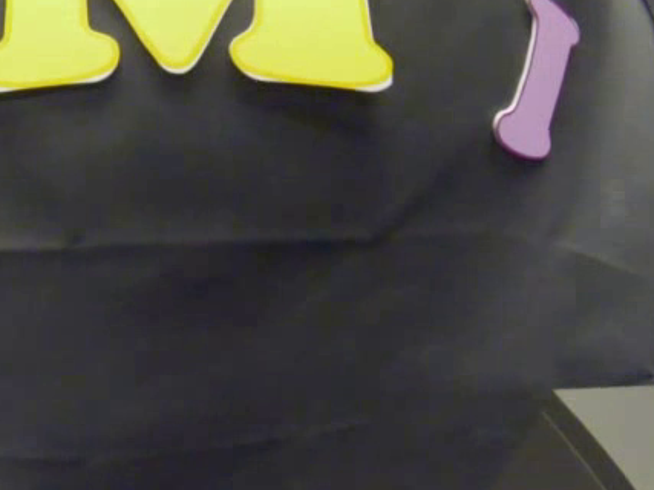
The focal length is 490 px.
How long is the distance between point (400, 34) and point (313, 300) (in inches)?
13.92

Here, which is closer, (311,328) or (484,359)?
(311,328)

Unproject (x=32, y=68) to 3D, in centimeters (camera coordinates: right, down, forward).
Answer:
(-20.9, -18.1, 32.4)

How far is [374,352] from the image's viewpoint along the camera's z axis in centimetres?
62.6

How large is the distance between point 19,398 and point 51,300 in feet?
0.516

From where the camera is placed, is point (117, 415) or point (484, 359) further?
point (484, 359)

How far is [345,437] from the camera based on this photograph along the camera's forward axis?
2.227 ft

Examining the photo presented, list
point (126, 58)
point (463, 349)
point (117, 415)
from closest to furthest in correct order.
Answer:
point (126, 58) → point (117, 415) → point (463, 349)

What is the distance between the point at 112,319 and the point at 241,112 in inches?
10.44

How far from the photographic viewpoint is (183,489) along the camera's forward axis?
60.7cm

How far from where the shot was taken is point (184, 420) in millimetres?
550

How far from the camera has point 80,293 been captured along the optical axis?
42.8cm

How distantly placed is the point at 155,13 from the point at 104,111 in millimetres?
110

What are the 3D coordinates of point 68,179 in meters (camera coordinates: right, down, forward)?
(-0.211, -0.074, 0.380)

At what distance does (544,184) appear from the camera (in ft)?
2.043

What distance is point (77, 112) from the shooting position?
361mm

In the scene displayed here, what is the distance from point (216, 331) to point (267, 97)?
0.932 feet

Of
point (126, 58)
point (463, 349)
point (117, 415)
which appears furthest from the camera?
point (463, 349)

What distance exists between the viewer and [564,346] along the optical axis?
811mm

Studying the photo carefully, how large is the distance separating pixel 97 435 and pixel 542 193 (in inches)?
27.30

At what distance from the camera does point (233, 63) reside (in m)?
0.398

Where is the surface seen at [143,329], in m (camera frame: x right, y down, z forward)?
(-0.188, 0.098, 0.473)

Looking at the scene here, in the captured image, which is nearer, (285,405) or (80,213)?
(80,213)
